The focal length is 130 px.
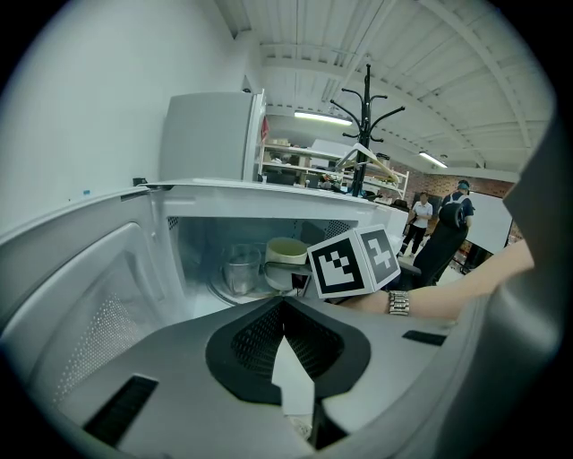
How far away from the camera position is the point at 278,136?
3162 mm

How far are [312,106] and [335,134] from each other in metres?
0.961

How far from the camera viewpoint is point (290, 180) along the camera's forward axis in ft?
9.521

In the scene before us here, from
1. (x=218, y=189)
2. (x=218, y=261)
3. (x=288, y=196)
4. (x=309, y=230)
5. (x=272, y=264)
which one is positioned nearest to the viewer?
(x=218, y=189)

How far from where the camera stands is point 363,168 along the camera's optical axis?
1.986 feet

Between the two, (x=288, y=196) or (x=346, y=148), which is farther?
(x=346, y=148)

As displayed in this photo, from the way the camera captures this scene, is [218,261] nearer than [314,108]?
Yes

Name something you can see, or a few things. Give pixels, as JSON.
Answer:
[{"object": "round glass turntable", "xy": [220, 290]}]

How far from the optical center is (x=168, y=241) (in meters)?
0.124

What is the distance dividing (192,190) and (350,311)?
6.57 inches

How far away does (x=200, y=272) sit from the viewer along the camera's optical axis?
27.6 cm

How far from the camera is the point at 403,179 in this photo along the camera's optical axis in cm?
307.6

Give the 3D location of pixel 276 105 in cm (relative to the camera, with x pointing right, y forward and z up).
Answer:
(-16.5, 269.7, 300.6)

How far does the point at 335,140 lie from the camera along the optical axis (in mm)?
3110

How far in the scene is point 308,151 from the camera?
3.012 metres

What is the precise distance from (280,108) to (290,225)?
12.207 ft

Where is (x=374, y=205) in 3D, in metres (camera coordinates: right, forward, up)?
(0.171, 0.222, 0.038)

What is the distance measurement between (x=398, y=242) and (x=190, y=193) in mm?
351
